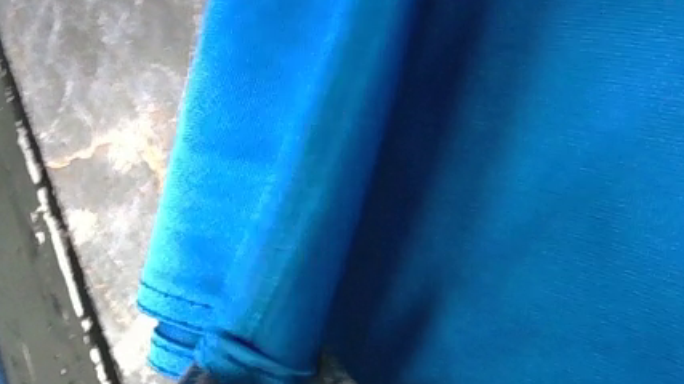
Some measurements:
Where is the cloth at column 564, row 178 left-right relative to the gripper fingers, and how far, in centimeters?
right: 5.2 cm
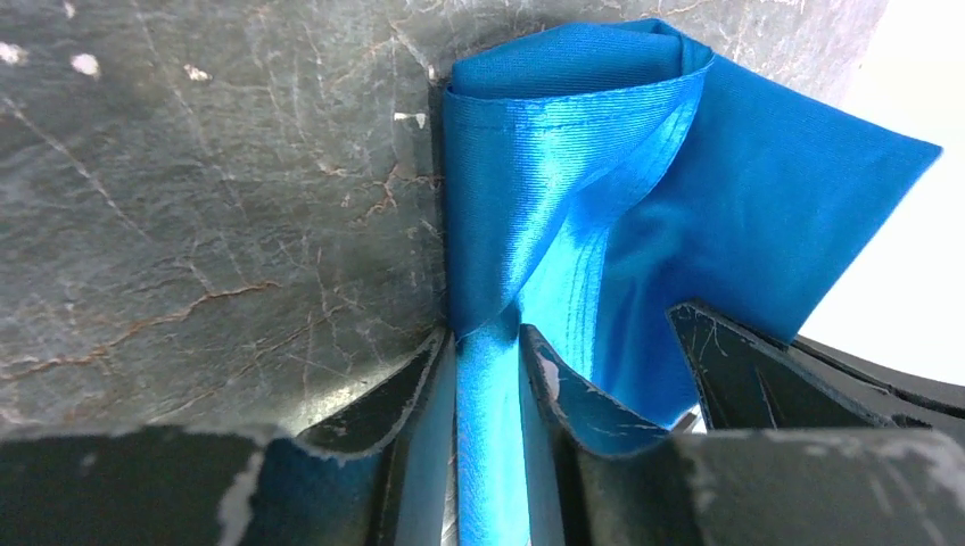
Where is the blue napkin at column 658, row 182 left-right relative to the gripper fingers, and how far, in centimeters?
right: 6.3 cm
